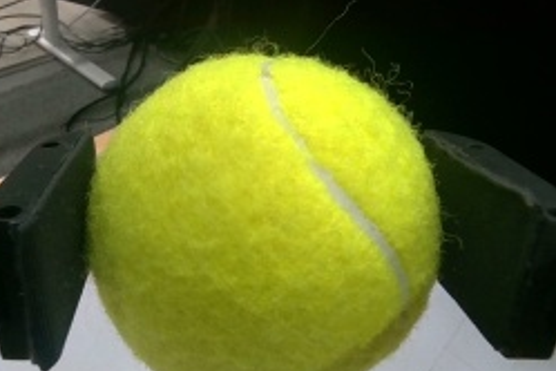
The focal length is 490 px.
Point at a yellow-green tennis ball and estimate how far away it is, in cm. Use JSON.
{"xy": [262, 217], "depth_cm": 7.7}
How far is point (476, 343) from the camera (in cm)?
38.5
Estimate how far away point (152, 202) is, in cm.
8.4
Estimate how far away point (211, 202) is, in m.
0.079
